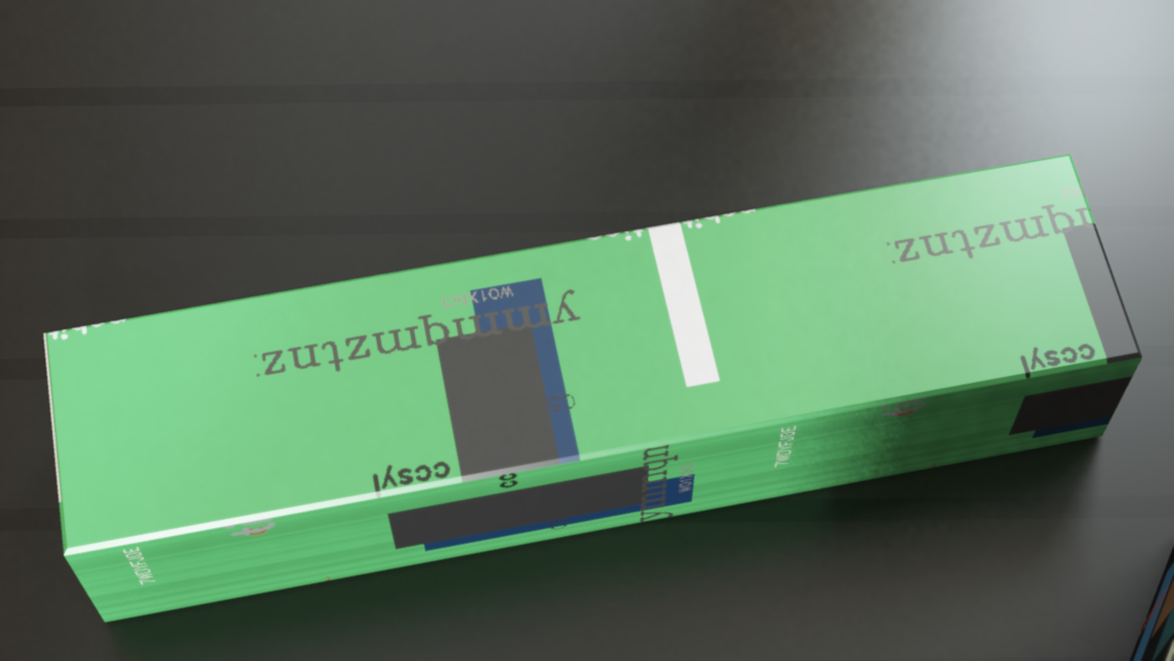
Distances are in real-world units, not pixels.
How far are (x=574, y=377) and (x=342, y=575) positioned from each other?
61 millimetres

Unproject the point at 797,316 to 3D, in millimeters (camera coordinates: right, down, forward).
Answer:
(39, -3, 393)

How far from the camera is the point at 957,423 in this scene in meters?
0.40

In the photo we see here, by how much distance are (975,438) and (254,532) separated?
137 mm

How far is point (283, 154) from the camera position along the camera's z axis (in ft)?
1.48

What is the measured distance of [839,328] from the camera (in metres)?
0.39

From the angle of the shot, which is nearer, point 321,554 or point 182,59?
point 321,554

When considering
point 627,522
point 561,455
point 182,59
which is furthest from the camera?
point 182,59

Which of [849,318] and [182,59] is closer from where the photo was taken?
[849,318]

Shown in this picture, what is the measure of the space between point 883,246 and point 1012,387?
0.117ft

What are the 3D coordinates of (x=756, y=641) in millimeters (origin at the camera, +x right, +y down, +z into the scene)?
(32, 58, 403)

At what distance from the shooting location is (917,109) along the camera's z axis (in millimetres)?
456

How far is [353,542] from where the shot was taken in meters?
0.39

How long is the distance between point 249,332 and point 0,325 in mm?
71

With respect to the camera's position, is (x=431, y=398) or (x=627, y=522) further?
(x=627, y=522)

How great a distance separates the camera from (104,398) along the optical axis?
1.266 ft

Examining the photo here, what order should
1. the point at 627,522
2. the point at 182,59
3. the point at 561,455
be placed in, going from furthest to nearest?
the point at 182,59, the point at 627,522, the point at 561,455

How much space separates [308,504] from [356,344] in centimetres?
3.2

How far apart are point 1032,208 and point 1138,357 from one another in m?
0.04

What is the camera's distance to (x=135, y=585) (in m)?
0.39

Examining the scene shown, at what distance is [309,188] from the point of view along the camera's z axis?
1.470 ft

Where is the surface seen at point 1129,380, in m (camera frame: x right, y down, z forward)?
(0.101, 0.009, 0.398)

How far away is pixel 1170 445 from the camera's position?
421 mm
